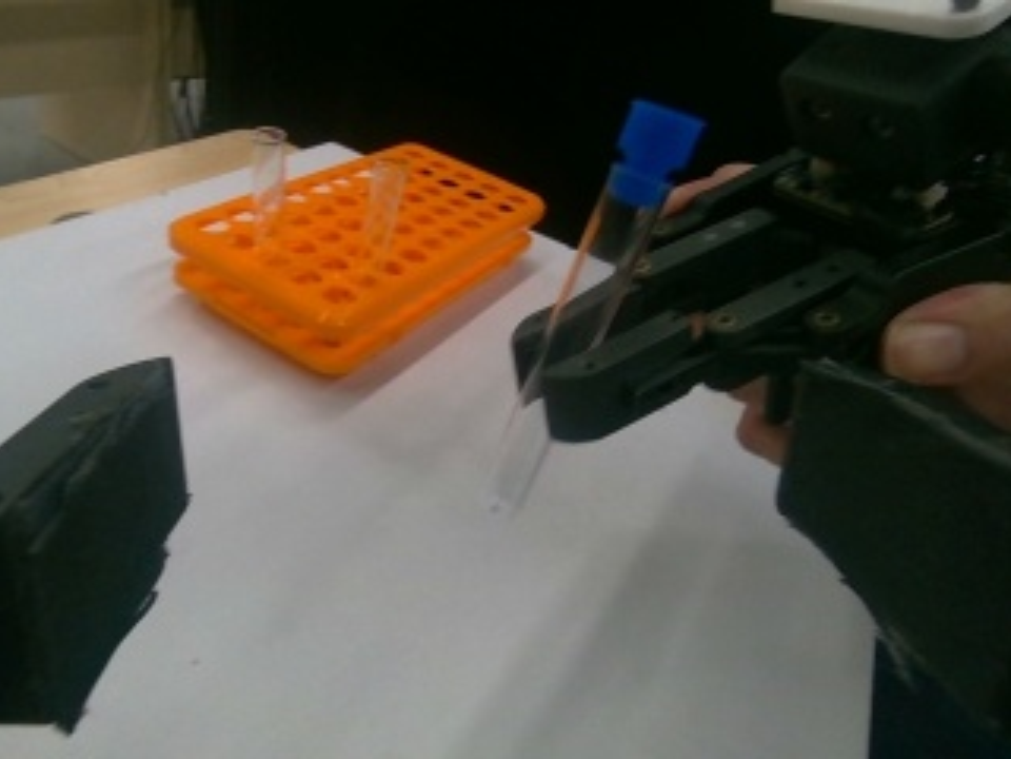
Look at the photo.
What does the blue cap at (x=658, y=134) measure across (millimetres)? 14 millimeters
Ranking the orange rack at (x=330, y=292) and the blue cap at (x=658, y=134) by distance from the camera, which comes out farther? the orange rack
Tell me the distance between the orange rack at (x=330, y=292) and the blue cap at (x=658, y=134). [millimetres] 220 millimeters
